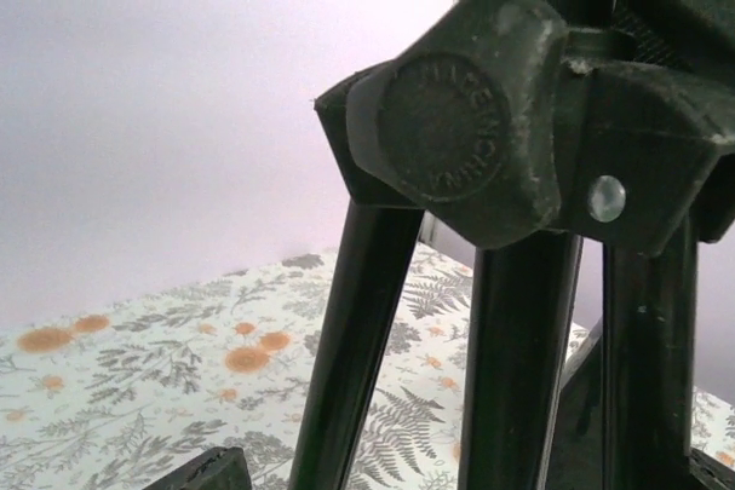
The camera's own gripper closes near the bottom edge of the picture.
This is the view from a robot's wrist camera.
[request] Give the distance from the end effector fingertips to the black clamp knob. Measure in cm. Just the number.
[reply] 6.5
